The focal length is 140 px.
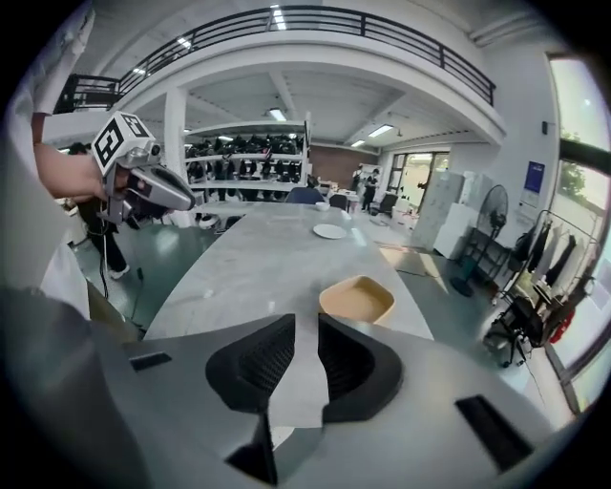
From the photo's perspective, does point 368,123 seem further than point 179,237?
Yes

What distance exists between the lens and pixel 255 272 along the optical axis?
40.3 cm

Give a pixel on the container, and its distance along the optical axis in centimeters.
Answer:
(356, 301), 33.1 centimeters

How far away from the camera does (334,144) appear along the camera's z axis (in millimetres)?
4784

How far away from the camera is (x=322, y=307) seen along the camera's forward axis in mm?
271

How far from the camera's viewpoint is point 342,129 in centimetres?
392.7

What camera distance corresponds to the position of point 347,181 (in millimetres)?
5367

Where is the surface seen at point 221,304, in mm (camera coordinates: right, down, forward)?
(-202, 141, 294)

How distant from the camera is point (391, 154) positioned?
4394 mm

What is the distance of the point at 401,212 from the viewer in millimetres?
3924

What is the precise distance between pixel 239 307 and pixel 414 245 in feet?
11.738

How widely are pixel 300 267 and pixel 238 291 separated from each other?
0.631ft

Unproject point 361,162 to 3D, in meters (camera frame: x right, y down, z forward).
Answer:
(2.145, -3.212, 5.026)

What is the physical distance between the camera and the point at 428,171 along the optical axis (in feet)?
10.301

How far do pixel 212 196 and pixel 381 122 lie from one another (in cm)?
429.6

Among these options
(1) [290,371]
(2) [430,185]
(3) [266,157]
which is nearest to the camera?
(1) [290,371]

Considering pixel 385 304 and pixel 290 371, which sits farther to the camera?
pixel 385 304

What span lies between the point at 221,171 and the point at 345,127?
3.952 metres
